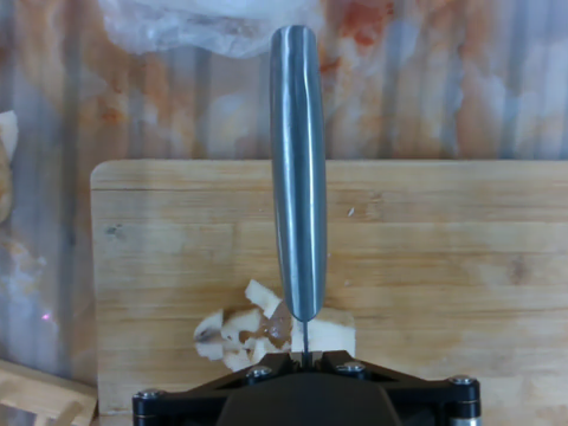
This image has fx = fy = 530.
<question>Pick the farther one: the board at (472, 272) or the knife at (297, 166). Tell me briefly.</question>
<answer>The board is further away.</answer>
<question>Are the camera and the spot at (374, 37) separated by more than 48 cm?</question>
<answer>no</answer>
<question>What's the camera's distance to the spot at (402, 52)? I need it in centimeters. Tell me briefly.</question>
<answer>The camera is 34.1 cm from the spot at (402, 52).</answer>
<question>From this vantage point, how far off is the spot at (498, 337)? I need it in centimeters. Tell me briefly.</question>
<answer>Estimated at 33.9 cm.</answer>
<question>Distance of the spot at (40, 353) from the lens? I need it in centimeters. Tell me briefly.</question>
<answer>The depth is 35.6 cm.</answer>
